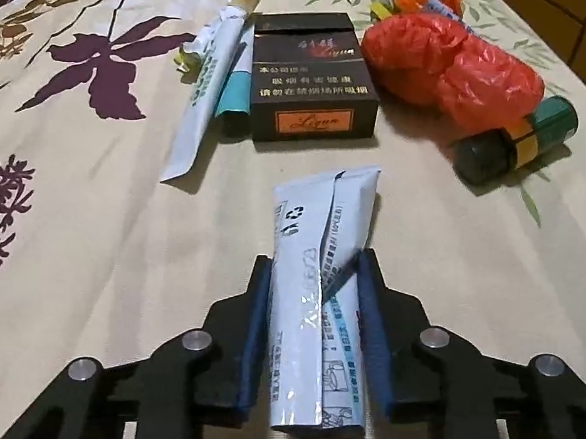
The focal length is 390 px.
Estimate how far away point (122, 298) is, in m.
0.117
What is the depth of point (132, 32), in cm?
24.5
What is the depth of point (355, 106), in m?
0.161
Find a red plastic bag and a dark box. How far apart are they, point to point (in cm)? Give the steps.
Red plastic bag: pixel (428, 60), depth ~ 15.5 cm
Dark box: pixel (313, 88), depth ~ 16.3 cm
Difference across the image ~ 5.0 cm
Depth difference = 16.3 - 15.5 = 0.8 cm
Straight-line distance = sqrt(difference across the image**2 + depth difference**2) = sqrt(5.0**2 + 0.8**2) = 5.1 cm
